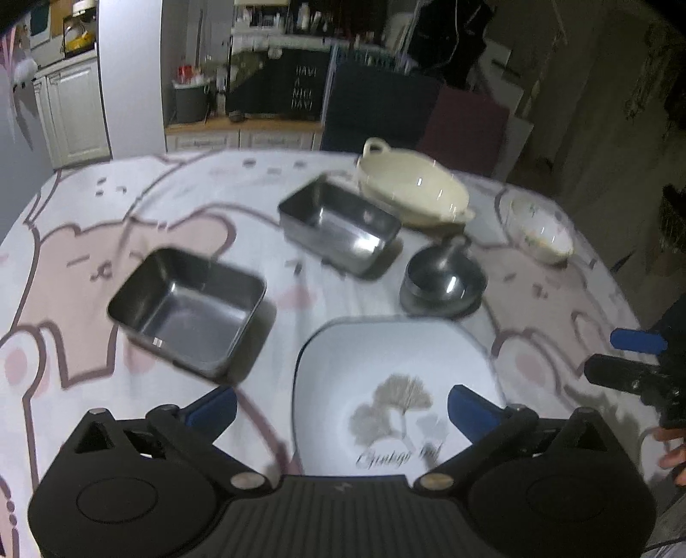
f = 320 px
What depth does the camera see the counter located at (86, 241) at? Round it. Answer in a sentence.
The depth is 33 centimeters.
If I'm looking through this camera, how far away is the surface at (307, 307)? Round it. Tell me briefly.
Looks like 33 centimeters.
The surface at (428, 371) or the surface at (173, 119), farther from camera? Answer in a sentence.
The more distant is the surface at (173, 119).
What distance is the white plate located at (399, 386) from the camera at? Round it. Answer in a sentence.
The white plate located at (399, 386) sits about 29 centimeters away.
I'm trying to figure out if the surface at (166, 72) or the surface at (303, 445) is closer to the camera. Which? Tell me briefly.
The surface at (303, 445), I think.
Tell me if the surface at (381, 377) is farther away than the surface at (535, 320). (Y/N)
N
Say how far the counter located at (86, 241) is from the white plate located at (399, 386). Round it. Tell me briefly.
Somewhere around 44 centimeters.
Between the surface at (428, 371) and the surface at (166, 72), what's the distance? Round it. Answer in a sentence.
They're about 214 centimeters apart.
